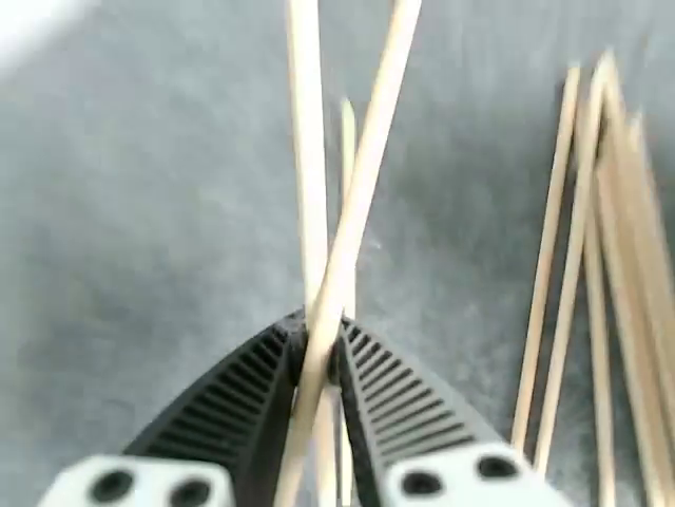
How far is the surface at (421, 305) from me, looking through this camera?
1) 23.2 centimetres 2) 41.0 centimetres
1
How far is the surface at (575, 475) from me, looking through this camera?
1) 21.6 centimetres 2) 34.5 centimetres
1
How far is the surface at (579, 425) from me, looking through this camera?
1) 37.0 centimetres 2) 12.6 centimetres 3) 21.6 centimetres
3
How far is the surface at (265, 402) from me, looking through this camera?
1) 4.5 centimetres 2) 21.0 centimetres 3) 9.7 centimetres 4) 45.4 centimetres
3
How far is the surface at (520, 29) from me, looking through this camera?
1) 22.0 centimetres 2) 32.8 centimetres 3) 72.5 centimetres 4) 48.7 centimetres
1
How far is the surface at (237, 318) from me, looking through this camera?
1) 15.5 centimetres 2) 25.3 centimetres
2
